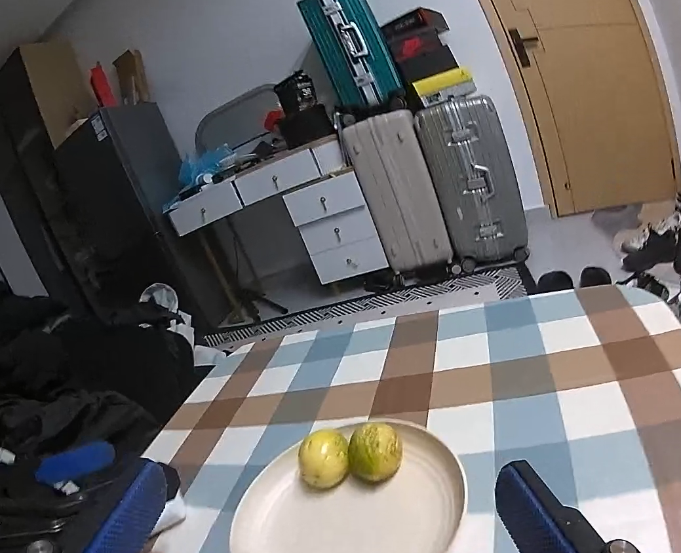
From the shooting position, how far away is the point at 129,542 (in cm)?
7.2

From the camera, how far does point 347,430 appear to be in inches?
14.08

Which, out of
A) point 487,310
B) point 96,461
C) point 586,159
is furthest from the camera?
point 586,159

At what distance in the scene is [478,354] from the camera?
0.435m

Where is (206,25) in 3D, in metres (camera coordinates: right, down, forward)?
(-0.755, -1.540, 1.965)

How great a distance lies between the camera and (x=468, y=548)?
223 mm

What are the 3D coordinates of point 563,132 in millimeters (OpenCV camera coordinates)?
(1177, -832, 1837)

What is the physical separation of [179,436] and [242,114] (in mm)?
1993

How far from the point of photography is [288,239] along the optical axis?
233.5 centimetres

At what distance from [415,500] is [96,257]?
248.6 centimetres

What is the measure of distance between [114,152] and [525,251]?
6.779 feet

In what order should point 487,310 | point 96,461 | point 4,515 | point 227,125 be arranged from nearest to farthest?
point 4,515
point 96,461
point 487,310
point 227,125

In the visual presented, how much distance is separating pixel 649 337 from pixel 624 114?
6.825 ft

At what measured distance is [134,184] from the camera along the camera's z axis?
189.6 centimetres

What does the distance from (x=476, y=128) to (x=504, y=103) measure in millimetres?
582

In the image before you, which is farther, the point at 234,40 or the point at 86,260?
the point at 86,260

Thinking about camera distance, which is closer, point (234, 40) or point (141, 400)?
point (141, 400)

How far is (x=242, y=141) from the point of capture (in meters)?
2.160

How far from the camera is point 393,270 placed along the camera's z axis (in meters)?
1.862

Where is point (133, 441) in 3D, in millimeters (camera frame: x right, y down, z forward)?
(-388, 291, 631)

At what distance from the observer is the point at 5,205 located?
7.312 ft

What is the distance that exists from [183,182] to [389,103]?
117.1cm

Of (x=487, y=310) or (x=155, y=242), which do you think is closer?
(x=487, y=310)
